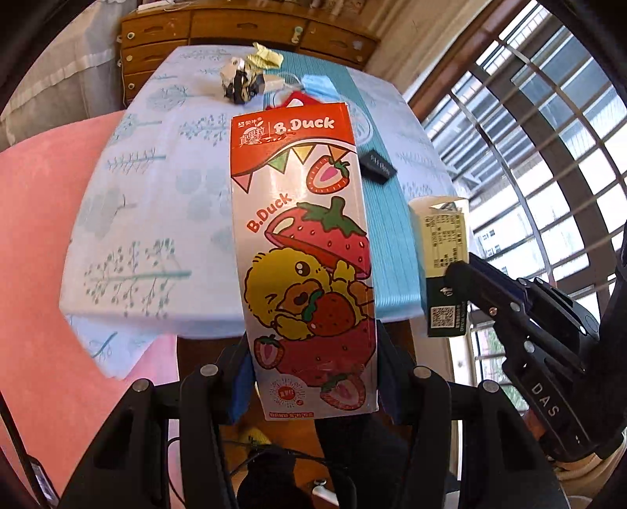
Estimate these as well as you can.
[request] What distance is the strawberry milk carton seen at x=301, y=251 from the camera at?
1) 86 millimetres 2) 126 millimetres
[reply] 1)
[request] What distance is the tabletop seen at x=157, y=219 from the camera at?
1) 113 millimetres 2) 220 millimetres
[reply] 2)
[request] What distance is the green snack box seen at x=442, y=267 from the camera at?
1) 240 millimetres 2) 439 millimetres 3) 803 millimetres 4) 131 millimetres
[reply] 4)
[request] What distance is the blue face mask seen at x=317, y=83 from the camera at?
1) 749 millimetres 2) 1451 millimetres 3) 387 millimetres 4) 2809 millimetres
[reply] 3)
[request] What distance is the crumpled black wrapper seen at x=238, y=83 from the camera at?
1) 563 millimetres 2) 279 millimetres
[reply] 2)
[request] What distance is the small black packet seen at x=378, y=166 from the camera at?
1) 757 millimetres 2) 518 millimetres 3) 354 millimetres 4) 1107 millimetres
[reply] 3)
